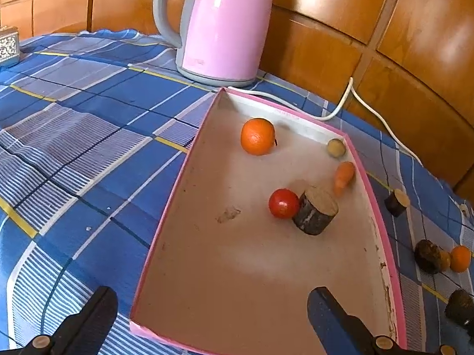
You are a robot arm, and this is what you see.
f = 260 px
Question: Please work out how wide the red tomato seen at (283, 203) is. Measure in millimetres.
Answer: 25 mm

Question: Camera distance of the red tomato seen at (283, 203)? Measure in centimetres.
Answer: 19.6 cm

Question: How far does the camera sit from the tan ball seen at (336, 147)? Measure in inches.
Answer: 11.6 in

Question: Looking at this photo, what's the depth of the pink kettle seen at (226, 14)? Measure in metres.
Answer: 0.286 m

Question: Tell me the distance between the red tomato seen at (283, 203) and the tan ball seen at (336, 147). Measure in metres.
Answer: 0.165 m

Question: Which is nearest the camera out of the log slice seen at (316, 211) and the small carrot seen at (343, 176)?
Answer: The log slice

